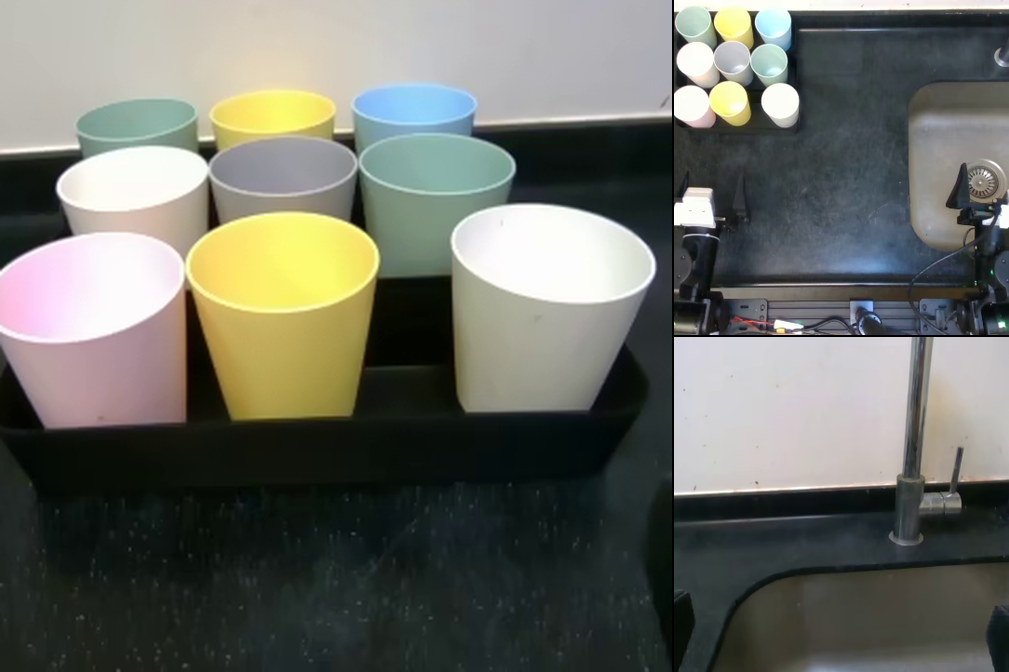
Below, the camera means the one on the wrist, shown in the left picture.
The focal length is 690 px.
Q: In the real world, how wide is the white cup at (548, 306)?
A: 6.7 cm.
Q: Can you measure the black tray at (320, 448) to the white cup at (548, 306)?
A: 10.3 cm.
